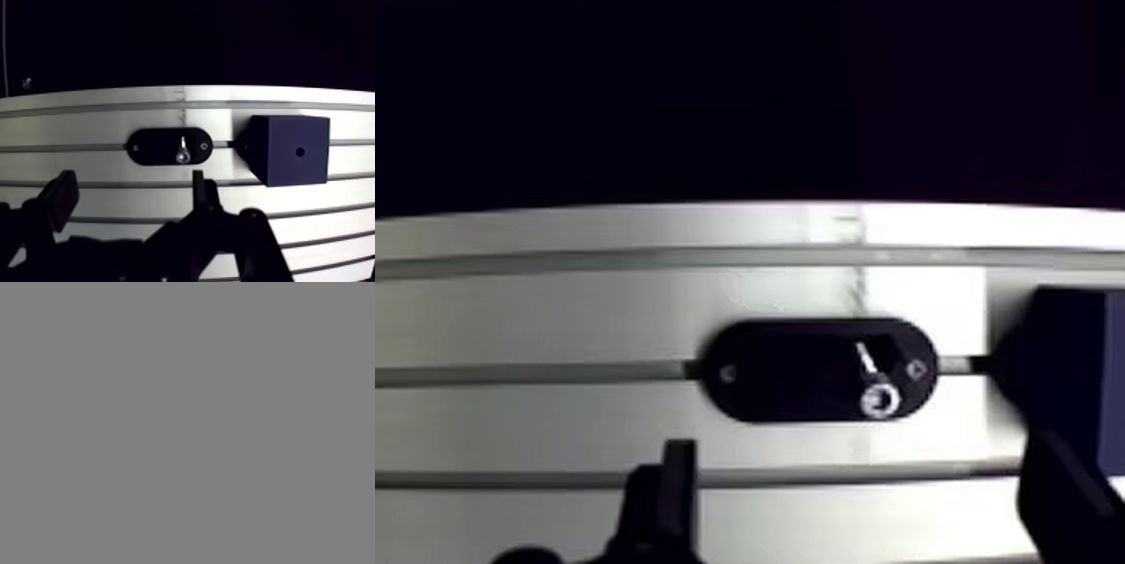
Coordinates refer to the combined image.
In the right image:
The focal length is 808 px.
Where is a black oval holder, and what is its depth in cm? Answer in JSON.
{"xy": [820, 369], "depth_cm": 34.6}
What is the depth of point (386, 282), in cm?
34.9
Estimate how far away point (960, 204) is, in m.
0.349
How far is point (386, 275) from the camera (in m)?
0.354
